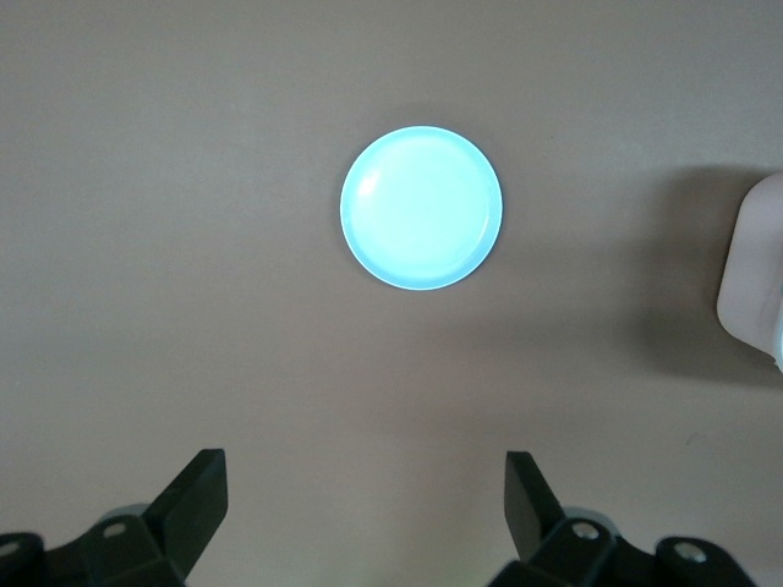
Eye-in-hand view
[INFO] TCP to the light blue plate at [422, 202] along tool axis (millimetres): 408
[INFO] wrist frame vert delta from the gripper axis to the light blue plate (millimetres; use signs: + is down): -140
[INFO] required lateral move for the light blue plate: right
